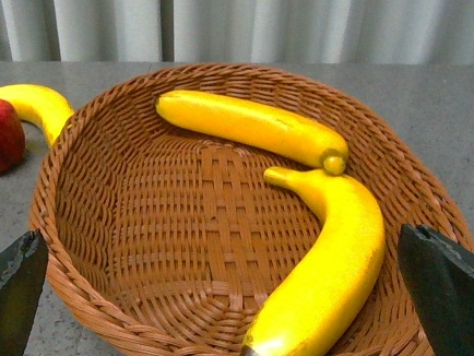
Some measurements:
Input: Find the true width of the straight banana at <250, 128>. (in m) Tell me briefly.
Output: Around 0.039 m across.
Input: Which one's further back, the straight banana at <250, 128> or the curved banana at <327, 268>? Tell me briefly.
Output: the straight banana
